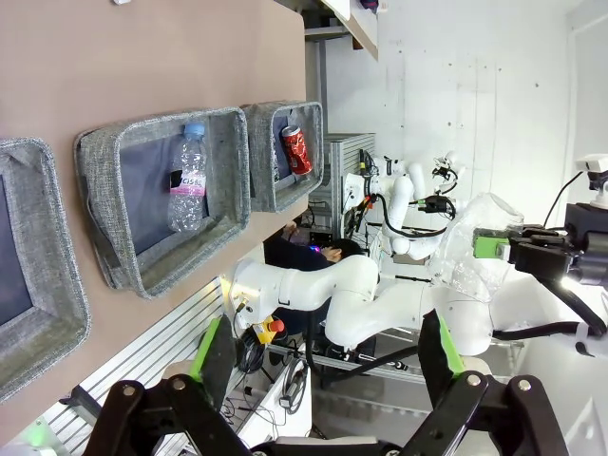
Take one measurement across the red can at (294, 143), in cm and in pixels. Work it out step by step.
True size ≈ 13.2 cm
Edge pixels: (290, 126), (303, 174)
Size in pixels = √((303 − 290)² + (174 − 126)²) = 50 px
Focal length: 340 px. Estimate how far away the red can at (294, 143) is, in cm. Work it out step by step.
Depth = focal length × true size ÷ size in pixels = 340 × 13.2 ÷ 50 = 89.8 cm
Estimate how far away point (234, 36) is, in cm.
60.8
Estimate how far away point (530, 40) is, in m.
2.41
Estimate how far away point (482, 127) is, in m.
2.98
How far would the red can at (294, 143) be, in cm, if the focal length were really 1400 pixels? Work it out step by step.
Depth = focal length × true size ÷ size in pixels = 1400 × 13.2 ÷ 50 = 369.6 cm
